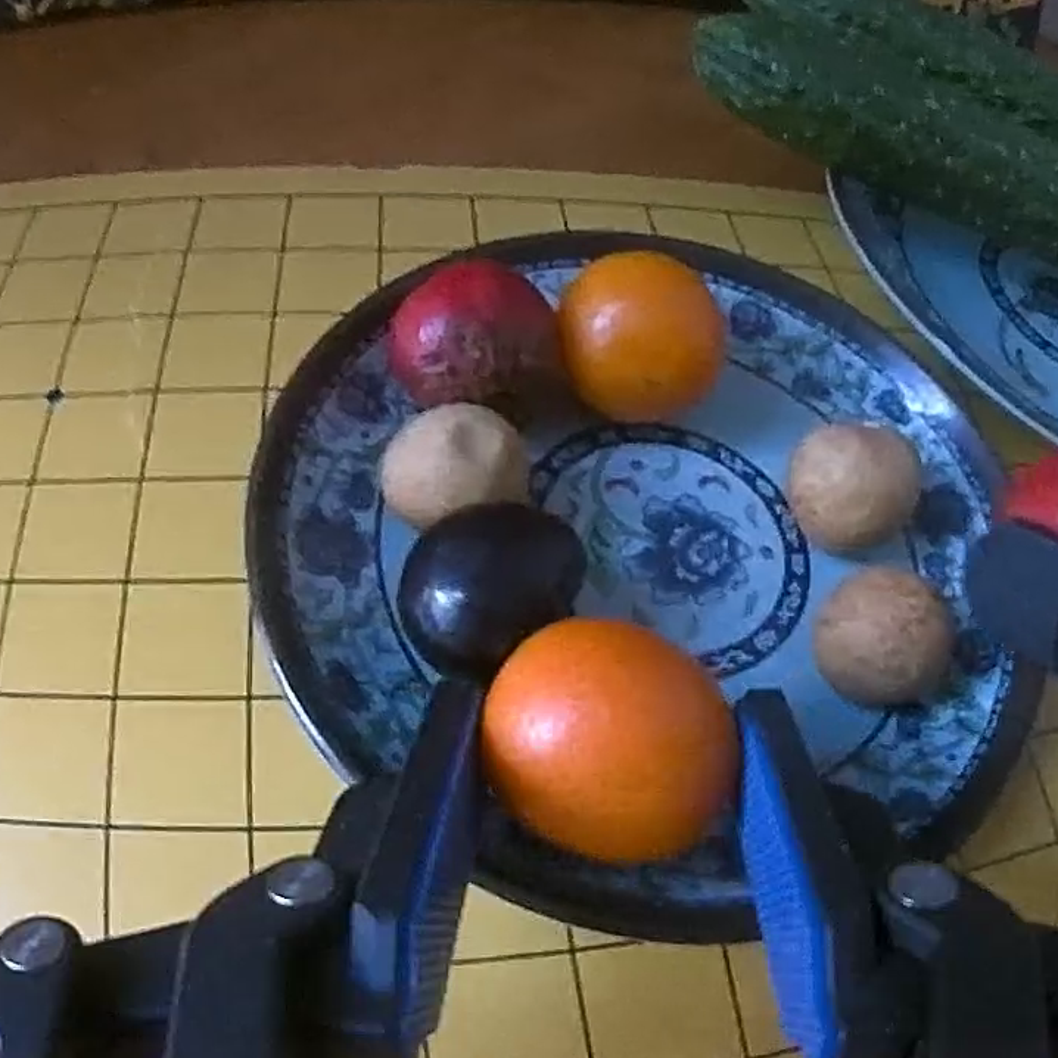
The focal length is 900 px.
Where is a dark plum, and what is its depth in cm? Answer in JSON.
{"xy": [492, 587], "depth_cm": 11.9}
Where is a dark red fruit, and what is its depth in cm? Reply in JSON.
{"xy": [473, 351], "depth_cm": 14.1}
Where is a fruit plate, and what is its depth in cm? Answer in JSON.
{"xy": [316, 653], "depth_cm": 12.1}
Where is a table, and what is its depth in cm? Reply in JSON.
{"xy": [286, 93], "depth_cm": 23.0}
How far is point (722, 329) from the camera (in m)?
0.155
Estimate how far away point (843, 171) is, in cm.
20.8
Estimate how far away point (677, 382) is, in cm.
15.4
